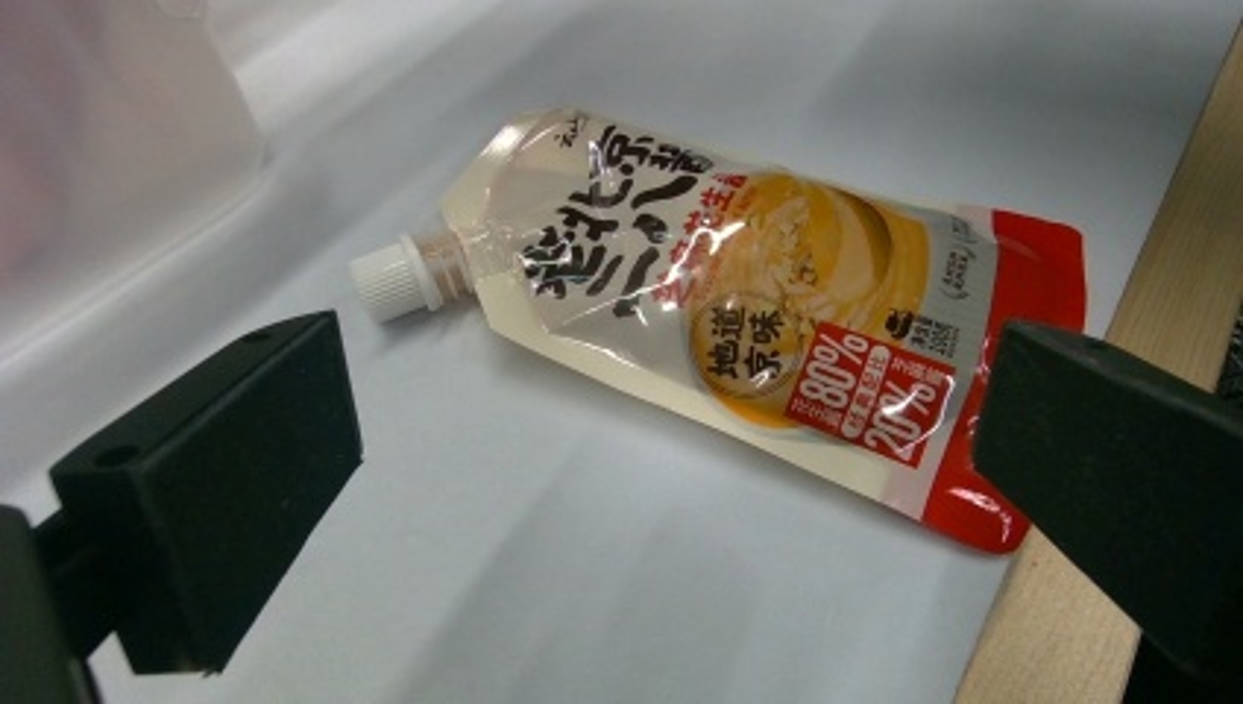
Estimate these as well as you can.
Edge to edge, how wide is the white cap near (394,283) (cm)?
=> about 1.7 cm
